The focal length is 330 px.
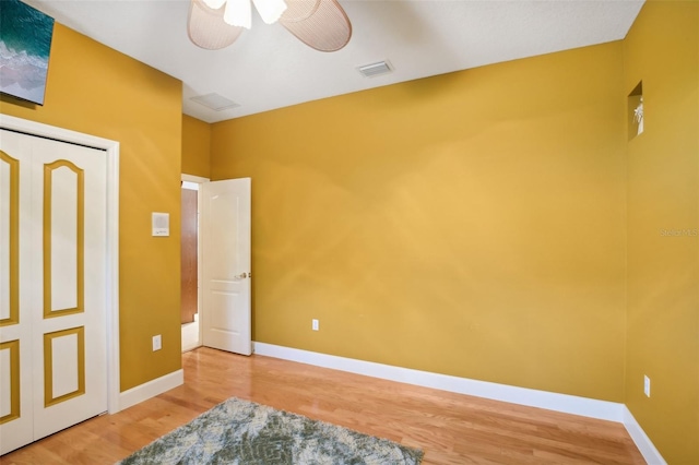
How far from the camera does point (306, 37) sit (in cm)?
179

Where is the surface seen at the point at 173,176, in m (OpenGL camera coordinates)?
(-1.65, 0.53, -3.07)

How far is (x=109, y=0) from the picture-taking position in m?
2.08

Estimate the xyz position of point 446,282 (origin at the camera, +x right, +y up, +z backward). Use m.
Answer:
(0.87, -0.45, -2.96)

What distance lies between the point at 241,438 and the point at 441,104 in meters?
3.12

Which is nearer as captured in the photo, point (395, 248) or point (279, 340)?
point (395, 248)

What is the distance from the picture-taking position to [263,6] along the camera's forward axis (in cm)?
156

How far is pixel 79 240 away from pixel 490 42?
11.3 feet

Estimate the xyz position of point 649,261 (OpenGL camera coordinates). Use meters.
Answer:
(1.87, -0.18, -2.04)

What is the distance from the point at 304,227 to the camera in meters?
3.65

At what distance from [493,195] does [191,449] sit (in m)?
2.91

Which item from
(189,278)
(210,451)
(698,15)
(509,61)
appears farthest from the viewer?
(189,278)

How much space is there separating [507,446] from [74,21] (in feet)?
13.5

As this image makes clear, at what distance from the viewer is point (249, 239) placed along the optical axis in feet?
12.5

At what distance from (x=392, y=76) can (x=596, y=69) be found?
1600 mm

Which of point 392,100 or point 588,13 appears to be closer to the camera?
point 588,13

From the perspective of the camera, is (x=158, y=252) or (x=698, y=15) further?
(x=158, y=252)

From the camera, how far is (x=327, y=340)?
11.5ft

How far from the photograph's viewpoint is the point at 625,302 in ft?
7.95

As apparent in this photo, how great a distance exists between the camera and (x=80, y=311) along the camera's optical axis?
7.98 ft

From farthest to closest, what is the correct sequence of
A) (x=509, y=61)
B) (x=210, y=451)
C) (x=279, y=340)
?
(x=279, y=340) → (x=509, y=61) → (x=210, y=451)

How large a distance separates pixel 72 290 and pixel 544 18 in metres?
3.84

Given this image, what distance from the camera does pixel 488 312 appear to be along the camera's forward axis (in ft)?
9.21
